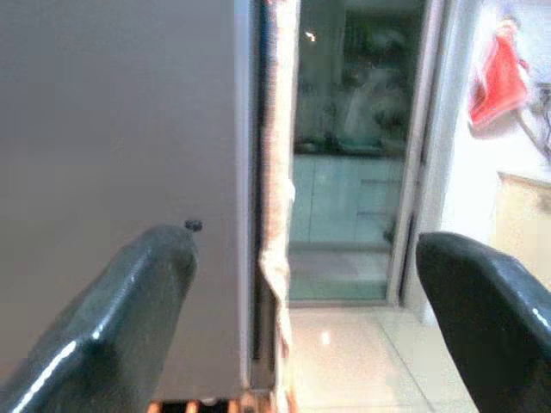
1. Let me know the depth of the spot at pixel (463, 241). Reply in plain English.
The camera is 8.4 centimeters from the spot at pixel (463, 241).
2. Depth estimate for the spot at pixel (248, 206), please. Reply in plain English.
It's about 33.3 centimeters away.
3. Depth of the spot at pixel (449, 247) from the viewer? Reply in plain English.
The camera is 8.5 centimeters from the spot at pixel (449, 247).
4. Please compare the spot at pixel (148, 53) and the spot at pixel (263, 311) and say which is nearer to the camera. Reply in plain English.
That would be the spot at pixel (148, 53).
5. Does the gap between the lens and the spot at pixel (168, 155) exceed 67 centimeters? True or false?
False
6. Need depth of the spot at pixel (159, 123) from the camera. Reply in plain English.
Somewhere near 29.9 centimeters.
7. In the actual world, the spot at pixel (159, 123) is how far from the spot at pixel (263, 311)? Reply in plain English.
It's about 21.4 centimeters.
